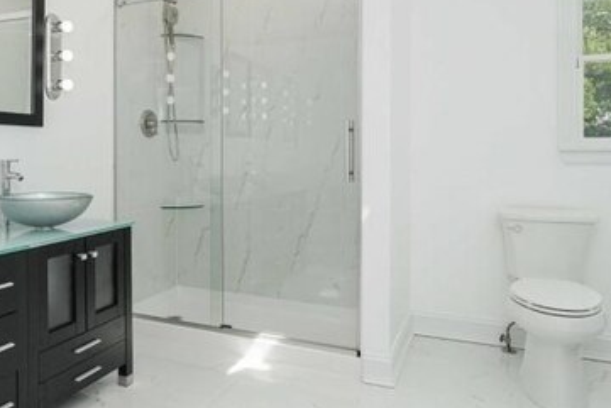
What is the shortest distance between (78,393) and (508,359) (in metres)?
2.20

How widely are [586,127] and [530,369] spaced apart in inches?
52.4

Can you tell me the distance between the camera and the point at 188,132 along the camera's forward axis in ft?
11.1

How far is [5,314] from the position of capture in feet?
6.12

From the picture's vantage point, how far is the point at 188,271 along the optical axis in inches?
139

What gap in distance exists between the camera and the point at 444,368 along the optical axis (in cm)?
298

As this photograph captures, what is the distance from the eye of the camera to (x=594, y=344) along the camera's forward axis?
3.19 metres

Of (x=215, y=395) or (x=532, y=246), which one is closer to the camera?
(x=215, y=395)

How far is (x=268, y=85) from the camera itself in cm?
336

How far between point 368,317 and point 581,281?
1.14m

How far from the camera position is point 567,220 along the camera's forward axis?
2.93m

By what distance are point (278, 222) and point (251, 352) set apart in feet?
2.99

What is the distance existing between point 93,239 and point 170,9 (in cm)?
168

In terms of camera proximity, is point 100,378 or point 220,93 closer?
point 100,378

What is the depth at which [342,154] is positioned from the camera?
10.6ft

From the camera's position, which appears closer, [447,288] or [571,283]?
[571,283]

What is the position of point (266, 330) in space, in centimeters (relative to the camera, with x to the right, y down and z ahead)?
(-24, 71, 315)

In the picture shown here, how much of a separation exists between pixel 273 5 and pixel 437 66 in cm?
104

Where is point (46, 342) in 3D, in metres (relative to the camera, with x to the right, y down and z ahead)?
(-1.03, 0.55, 2.07)

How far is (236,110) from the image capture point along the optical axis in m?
3.35

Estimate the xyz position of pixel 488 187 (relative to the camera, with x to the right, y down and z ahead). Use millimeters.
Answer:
(1020, -110, 3252)
